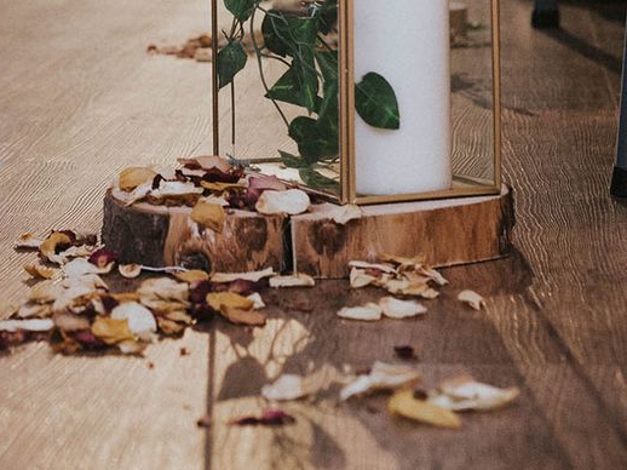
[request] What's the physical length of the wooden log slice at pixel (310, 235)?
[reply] It comes to about 1.0 feet.
